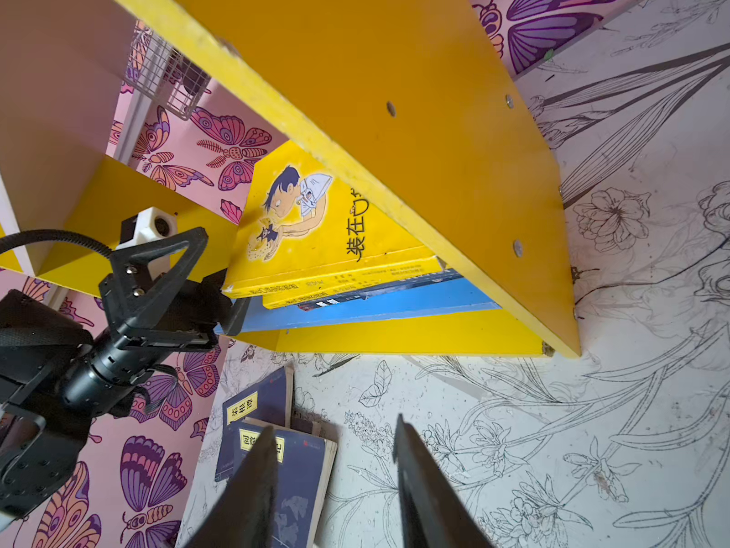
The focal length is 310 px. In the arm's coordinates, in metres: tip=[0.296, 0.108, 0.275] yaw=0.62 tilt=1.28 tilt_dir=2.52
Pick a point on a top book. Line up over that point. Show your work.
Top book: at (316, 242)
Where the gripper would land: (586, 490)
Gap right in the image ≈ -0.062 m
Gap up in the image ≈ 0.146 m
Image right, in the arm's axes = (cos(yaw), sin(yaw)) = (cos(0.62), sin(0.62)) = (0.814, 0.581)
Image up, in the arm's axes = (-sin(yaw), cos(yaw)) = (-0.581, 0.814)
Move = gap right · image right + gap up · image up = -0.062 · (0.814, 0.581) + 0.146 · (-0.581, 0.814) = (-0.135, 0.083) m
New position = tip + move = (0.296, 0.108) + (-0.135, 0.083) = (0.161, 0.191) m
Distance to move = √((-0.135)² + 0.083²) = 0.158 m
Already lined up (within 0.02 m)? 0.158 ≥ 0.02, so no
